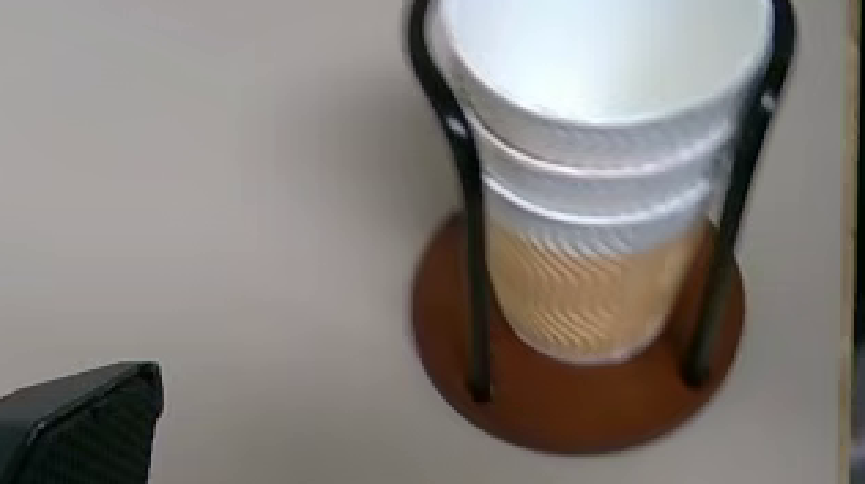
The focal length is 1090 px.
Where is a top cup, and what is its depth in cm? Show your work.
Pixel: (606, 20)
Edges: (439, 31), (770, 31)
Size in the image = 770 - 439 = 331 px
Physical size ≈ 7.2 cm
Distance = focal length × physical size / size in the image = 1090 × 7.2 / 331 = 23.7 cm
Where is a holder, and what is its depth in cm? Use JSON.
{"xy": [526, 397], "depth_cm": 32.8}
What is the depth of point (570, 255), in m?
0.268
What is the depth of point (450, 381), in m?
0.335
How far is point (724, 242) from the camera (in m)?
0.266
